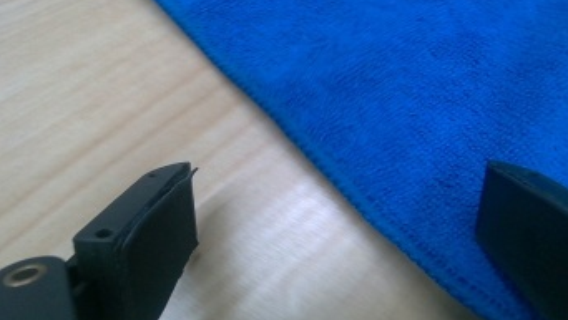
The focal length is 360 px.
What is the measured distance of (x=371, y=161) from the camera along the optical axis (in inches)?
3.75

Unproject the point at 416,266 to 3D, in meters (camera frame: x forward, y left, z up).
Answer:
(0.099, -0.037, -0.030)

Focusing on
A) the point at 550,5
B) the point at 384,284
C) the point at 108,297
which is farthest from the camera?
the point at 550,5

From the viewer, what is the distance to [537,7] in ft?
0.392

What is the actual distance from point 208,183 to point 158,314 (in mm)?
47

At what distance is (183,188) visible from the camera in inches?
3.34

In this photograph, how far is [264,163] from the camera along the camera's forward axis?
11.6 centimetres

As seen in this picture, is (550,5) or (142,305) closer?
(142,305)

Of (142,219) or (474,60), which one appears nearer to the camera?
(142,219)

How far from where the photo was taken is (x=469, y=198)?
89 millimetres

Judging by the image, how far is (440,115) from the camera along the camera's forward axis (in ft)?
0.324

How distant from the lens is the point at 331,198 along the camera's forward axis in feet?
0.357

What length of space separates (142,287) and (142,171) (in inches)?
2.26

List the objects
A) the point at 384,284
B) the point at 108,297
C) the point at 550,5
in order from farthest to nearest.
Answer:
the point at 550,5 > the point at 384,284 > the point at 108,297

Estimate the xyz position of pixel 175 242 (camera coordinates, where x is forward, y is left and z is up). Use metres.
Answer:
(0.080, 0.024, -0.018)

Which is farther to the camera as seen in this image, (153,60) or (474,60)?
(153,60)

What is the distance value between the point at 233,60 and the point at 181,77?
20 mm

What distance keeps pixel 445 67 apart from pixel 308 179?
0.177 feet

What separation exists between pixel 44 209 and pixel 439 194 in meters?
0.118

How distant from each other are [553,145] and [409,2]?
2.67 inches

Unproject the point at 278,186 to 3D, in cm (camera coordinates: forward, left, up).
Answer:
(11.2, 0.2, -0.8)

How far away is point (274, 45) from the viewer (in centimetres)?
12.8

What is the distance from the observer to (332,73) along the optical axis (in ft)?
0.360
